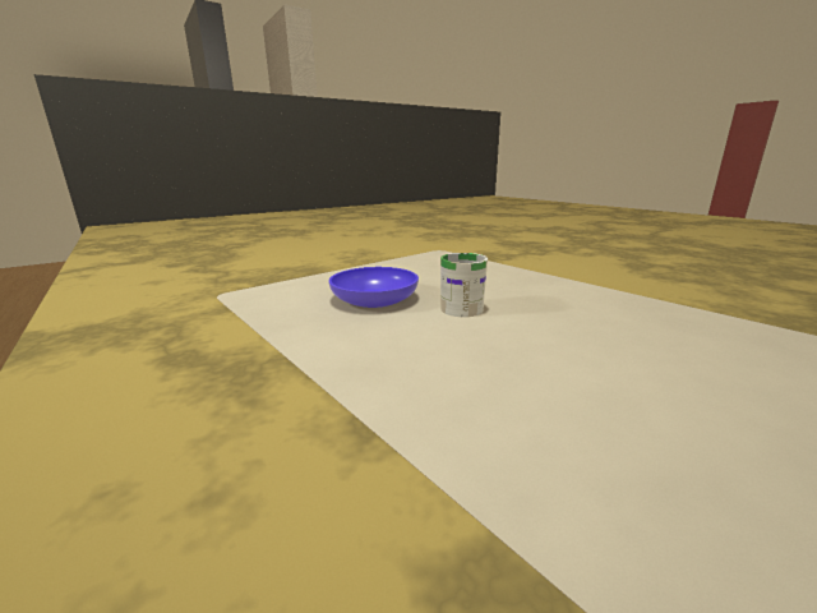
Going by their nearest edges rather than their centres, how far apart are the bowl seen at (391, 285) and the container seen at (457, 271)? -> Around 0.023 m
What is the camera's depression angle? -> Around 21 deg
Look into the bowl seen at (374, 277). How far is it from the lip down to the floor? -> Around 0.019 m
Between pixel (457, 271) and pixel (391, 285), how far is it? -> Around 0.098 m
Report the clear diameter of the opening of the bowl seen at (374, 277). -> Around 0.077 m
